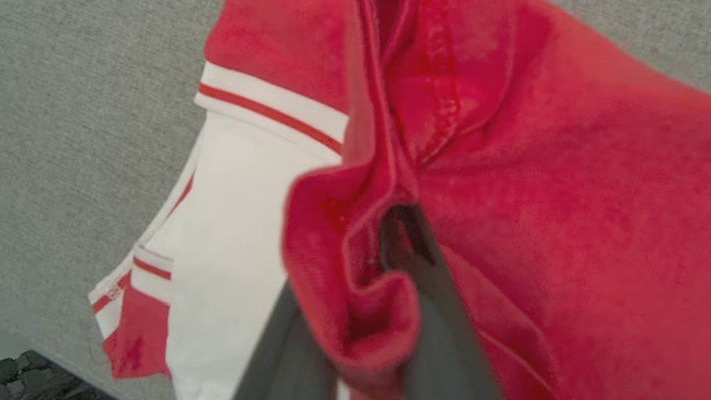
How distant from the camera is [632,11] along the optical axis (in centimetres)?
15.6

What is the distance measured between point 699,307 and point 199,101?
17.6cm

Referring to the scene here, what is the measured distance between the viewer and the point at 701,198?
0.150 meters

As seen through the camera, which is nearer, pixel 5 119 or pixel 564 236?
pixel 564 236

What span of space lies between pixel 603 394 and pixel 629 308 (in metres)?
0.028

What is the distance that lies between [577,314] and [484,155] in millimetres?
56

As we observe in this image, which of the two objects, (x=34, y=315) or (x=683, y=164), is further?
(x=34, y=315)

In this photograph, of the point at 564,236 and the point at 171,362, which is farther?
the point at 171,362

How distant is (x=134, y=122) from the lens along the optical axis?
19.2cm

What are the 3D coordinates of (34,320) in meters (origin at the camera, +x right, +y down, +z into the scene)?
(-0.144, 0.054, 0.223)

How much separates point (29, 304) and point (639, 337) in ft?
0.790

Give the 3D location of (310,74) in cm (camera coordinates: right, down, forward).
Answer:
(-1.5, -4.2, 16.3)

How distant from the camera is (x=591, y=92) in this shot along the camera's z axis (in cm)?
15.0

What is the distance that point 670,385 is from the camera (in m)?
0.154

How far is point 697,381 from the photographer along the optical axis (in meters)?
0.153

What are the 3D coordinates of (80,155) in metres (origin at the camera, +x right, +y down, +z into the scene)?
(-0.113, -0.018, 0.199)

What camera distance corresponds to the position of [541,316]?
158 mm

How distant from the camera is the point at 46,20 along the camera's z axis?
19.8 cm

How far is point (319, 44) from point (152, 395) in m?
0.161

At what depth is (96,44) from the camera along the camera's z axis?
193 millimetres

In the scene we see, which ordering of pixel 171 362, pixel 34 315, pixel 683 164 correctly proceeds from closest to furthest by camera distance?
pixel 683 164
pixel 171 362
pixel 34 315

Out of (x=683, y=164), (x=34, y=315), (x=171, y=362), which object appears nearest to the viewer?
(x=683, y=164)
